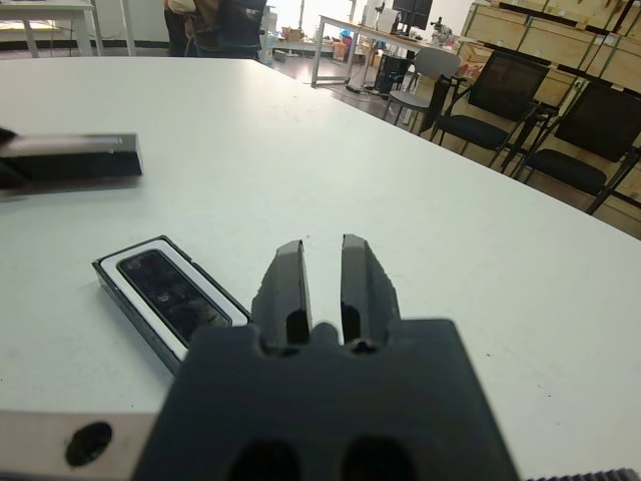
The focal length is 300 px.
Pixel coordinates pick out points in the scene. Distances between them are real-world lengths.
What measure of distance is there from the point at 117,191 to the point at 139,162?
0.039m

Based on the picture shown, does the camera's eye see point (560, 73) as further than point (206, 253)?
Yes

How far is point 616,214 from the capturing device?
2.052m

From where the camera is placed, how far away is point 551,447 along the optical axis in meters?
0.181

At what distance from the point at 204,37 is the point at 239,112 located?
1966mm

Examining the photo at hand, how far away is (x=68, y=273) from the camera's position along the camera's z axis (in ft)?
0.672

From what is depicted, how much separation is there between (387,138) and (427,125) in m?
2.027

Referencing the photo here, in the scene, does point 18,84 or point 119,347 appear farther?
point 18,84

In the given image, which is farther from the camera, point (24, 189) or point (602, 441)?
point (24, 189)

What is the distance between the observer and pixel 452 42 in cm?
302.2

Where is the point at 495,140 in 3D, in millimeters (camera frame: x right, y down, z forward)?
(1086, -770, 1965)

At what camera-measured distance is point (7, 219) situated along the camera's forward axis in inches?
8.98

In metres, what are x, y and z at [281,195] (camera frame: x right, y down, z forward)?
(-0.056, -0.069, 0.336)

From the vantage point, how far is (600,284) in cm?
33.6

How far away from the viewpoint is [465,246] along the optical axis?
1.111 ft

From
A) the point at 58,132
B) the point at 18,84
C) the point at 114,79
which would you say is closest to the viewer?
the point at 58,132

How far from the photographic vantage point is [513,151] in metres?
2.115

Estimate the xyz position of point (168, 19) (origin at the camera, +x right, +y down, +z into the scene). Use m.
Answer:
(-1.092, -1.596, 1.959)

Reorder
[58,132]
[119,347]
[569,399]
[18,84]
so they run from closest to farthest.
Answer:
[119,347], [569,399], [58,132], [18,84]

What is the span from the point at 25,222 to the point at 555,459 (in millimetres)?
410

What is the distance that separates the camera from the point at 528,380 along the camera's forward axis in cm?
21.6

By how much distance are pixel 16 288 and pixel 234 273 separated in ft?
0.451

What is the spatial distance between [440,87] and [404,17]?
1.806 metres
